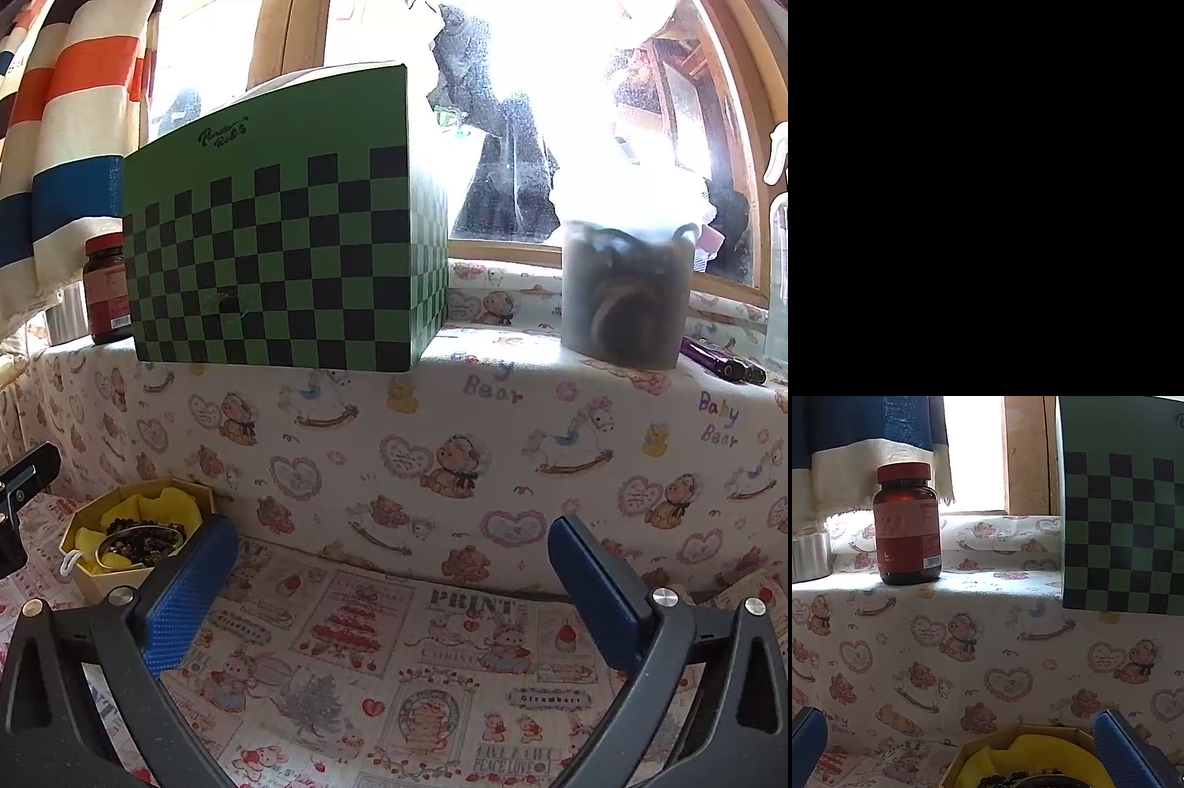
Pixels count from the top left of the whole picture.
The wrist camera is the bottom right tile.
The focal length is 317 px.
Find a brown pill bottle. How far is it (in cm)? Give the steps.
Location: (908, 527)
Edge pixels: (875, 526), (939, 521)
Apparent size = √((939 − 875)² + (526 − 521)²) = 64 px
Physical size ≈ 5.3 cm
Distance = focal length × physical size / apparent size = 317 × 5.3 / 64 = 26.3 cm
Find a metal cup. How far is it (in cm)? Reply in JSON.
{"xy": [804, 558], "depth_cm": 31.3}
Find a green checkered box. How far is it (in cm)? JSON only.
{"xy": [1177, 511], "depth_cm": 14.0}
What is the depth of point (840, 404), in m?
0.181
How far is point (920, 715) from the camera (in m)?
0.267
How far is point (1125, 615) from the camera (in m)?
0.190
